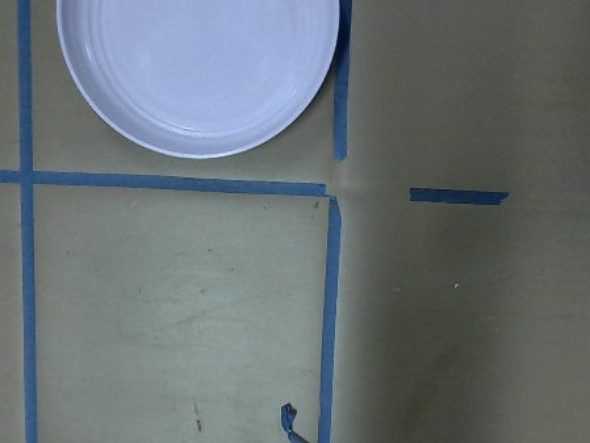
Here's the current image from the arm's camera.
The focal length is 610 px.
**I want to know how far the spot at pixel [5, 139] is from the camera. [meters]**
Roughly 0.491 m.

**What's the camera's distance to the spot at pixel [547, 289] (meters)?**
Roughly 0.457 m.

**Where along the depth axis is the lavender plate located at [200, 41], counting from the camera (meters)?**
Roughly 0.463 m.

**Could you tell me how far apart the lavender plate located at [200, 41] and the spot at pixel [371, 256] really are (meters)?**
Roughly 0.206 m.

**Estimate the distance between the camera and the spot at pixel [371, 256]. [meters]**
Roughly 0.469 m.

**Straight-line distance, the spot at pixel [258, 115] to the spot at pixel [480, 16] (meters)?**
Roughly 0.178 m.

